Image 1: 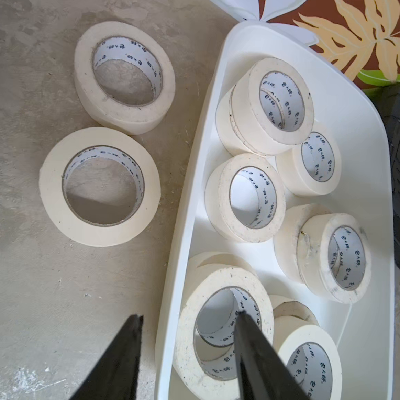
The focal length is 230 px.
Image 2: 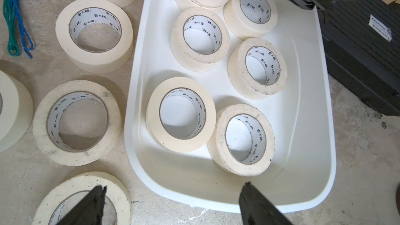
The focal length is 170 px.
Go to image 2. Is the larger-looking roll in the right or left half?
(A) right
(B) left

B

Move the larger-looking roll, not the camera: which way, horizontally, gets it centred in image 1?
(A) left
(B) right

A

